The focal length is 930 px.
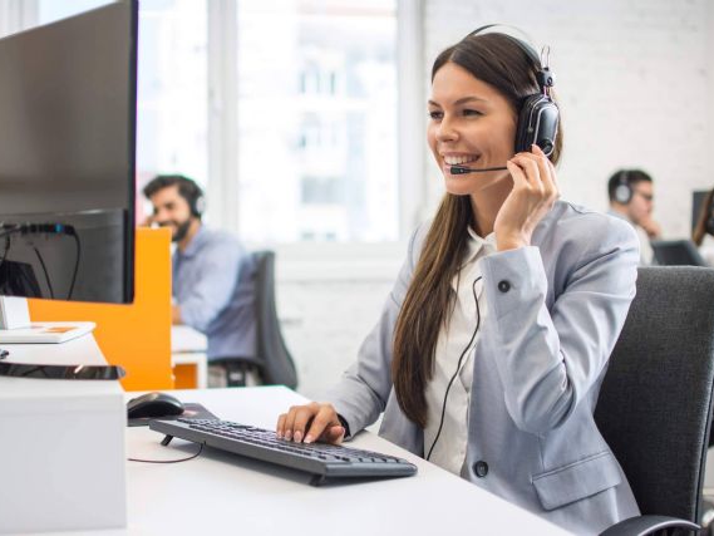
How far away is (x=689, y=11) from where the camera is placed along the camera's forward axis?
16.7 ft

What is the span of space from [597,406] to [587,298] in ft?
0.67

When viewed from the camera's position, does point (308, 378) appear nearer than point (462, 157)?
No

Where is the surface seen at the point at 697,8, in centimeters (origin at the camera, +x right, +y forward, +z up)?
(186, 508, 142)

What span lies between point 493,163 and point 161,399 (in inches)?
24.1

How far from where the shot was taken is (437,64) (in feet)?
4.79

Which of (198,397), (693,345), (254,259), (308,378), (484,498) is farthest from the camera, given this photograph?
(308,378)

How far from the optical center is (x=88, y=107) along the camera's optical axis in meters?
0.98

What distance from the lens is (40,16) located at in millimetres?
4436

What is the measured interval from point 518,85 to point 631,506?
619 millimetres

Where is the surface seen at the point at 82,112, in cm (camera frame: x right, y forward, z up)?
(-29, 99, 17)

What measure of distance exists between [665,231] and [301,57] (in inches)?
85.8

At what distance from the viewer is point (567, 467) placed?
1243mm

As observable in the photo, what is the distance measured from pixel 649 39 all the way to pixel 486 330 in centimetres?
418

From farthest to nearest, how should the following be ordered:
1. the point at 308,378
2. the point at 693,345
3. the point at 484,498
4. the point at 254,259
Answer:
the point at 308,378
the point at 254,259
the point at 693,345
the point at 484,498

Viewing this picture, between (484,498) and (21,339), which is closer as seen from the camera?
(484,498)

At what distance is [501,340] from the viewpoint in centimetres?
117

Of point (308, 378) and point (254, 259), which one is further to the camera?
point (308, 378)

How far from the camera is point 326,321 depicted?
4.67 meters

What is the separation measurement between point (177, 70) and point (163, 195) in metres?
0.93

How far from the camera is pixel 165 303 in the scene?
2.24 meters

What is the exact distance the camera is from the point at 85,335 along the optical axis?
1577 millimetres

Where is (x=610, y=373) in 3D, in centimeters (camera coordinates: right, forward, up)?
(36, 133, -15)
